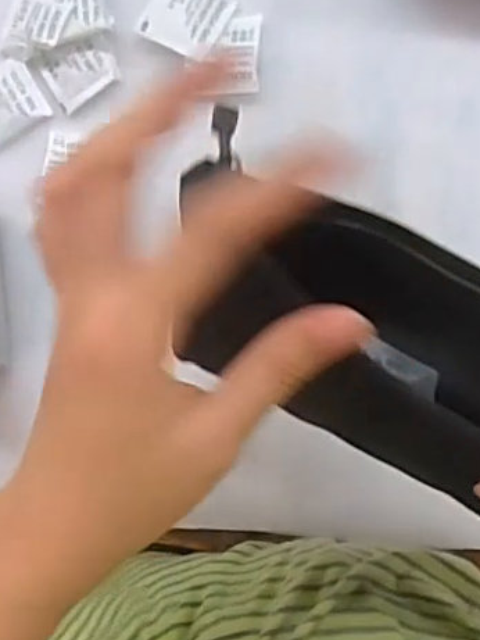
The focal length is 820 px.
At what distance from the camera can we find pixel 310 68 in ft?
1.426

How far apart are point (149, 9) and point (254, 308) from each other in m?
0.245

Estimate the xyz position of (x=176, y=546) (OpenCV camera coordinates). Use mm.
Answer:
(-33, 118, 428)

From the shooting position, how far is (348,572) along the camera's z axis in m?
0.356

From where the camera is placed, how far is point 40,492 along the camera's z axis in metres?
0.258

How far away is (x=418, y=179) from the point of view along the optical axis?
1.414ft

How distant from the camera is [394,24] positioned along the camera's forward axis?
1.413ft

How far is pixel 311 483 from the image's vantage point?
412 millimetres

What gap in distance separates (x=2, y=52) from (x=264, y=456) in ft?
0.842

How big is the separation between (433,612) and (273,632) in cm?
6.9

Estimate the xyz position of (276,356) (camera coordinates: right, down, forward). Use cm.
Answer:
(1.0, 1.0, 23.5)

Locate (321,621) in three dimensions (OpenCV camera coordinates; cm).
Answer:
(3.3, 12.4, 34.0)

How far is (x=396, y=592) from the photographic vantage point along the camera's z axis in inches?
14.15

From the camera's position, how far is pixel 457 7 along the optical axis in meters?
0.426

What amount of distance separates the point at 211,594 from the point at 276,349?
180mm

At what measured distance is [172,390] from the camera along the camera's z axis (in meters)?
0.240
